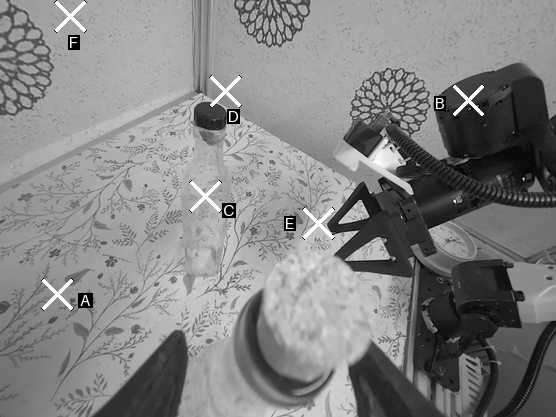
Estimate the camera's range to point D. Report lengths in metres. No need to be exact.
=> 0.72 m
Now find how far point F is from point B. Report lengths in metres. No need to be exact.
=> 0.59 m
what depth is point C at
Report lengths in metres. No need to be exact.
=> 0.25 m
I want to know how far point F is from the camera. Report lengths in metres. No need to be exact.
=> 0.39 m
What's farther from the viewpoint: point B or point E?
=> point E
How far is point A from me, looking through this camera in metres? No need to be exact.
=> 0.32 m
